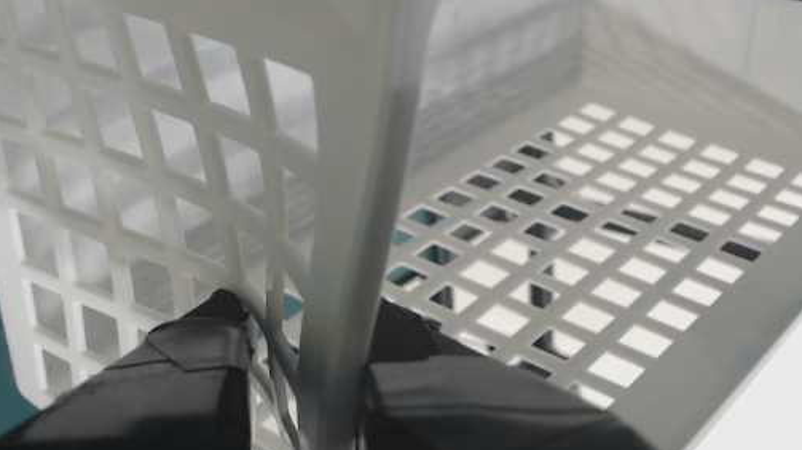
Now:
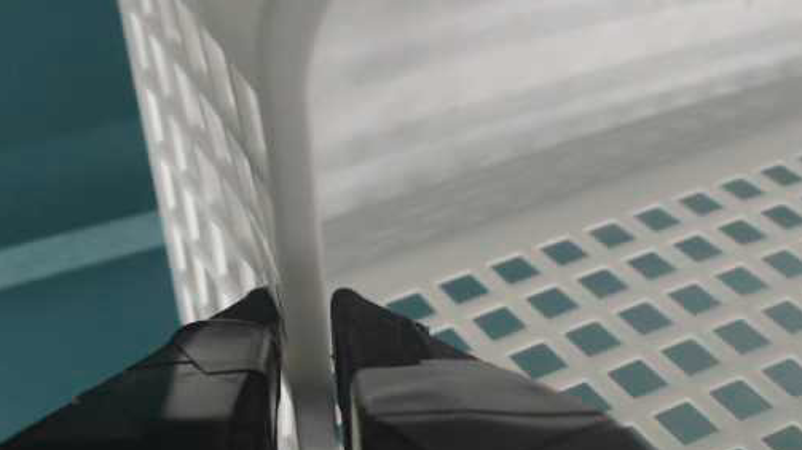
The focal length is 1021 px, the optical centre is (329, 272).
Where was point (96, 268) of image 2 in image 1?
out of view
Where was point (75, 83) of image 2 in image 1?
out of view
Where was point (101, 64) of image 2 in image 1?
out of view
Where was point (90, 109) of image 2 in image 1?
out of view
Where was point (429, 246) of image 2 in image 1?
out of view
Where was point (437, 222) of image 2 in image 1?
out of view
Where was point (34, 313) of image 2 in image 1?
out of view
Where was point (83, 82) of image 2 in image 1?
out of view
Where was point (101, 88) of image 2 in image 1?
out of view
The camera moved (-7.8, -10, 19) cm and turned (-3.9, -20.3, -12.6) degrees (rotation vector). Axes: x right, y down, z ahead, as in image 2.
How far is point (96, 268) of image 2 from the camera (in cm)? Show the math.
Match in image 1: out of view, so can't triangulate
Estimated depth ≈ 32.6 cm
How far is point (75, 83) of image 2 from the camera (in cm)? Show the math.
Match in image 1: out of view, so can't triangulate
Estimated depth ≈ 29.9 cm
